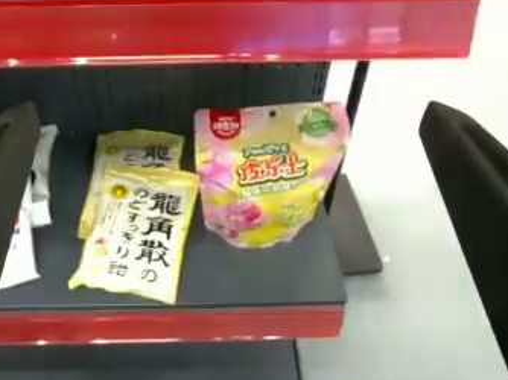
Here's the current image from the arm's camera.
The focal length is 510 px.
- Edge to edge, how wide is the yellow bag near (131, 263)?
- ~12.1 centimeters
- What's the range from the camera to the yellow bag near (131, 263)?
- ~63.4 centimeters
